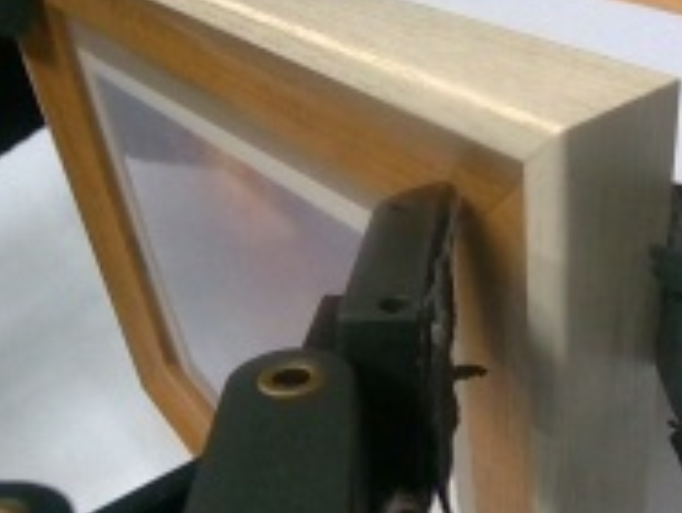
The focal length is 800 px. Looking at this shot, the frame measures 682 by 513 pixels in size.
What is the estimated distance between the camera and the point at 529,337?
8.9 centimetres

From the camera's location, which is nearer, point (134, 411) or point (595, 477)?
point (595, 477)

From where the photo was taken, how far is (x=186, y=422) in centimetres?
30.0

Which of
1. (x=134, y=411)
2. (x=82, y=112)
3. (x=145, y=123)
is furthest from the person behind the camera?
(x=134, y=411)

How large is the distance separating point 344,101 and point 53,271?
0.391 meters

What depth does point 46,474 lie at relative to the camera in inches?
14.59

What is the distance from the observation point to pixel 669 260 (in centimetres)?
8.7

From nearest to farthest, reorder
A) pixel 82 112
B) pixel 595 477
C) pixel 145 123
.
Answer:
pixel 595 477
pixel 145 123
pixel 82 112

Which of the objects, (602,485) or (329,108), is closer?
(602,485)

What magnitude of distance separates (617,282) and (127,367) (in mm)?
336

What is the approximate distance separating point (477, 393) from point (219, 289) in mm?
134

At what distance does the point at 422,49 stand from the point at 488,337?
0.036 metres

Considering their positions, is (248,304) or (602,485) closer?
(602,485)

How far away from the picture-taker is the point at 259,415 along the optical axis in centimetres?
6.5

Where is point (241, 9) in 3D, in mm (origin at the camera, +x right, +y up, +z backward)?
(-16, 42, -139)

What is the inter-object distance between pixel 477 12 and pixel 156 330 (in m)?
0.292

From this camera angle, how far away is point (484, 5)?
1.596ft

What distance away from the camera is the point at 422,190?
0.096 m

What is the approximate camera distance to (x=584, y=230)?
82 millimetres

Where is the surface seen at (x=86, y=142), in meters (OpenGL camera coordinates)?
(-0.081, 0.038, -0.277)

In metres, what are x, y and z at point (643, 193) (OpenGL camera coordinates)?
(0.034, 0.007, -0.085)

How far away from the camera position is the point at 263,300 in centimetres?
20.3

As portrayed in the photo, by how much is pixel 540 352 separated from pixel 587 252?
13 mm
